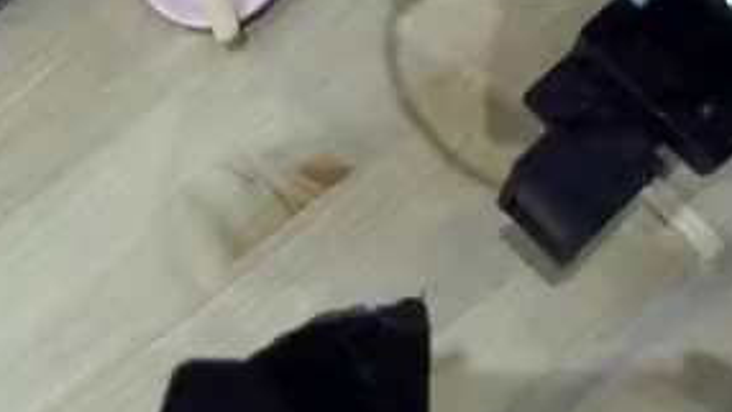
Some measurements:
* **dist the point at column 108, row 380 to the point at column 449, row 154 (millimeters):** 200
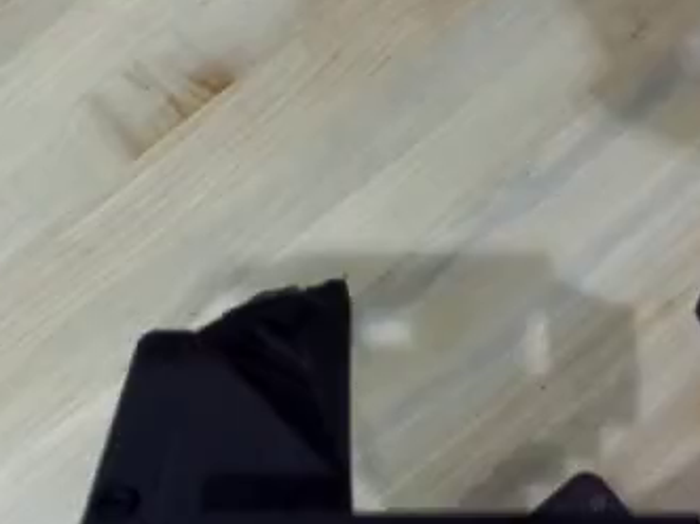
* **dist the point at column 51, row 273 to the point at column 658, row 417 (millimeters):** 343
